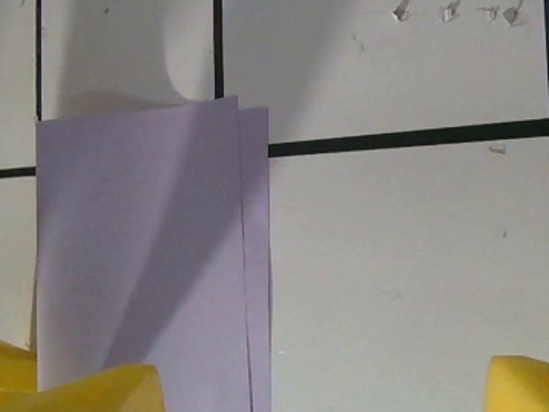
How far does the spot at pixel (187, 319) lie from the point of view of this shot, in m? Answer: roughly 0.199 m
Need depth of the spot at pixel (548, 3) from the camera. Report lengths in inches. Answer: roughly 5.0 in
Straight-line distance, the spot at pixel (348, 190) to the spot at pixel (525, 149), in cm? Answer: roughly 4.7 cm
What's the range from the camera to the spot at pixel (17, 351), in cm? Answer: roughly 24.1 cm
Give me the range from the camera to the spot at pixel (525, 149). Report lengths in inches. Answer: roughly 5.2 in
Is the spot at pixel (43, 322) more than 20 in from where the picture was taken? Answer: no
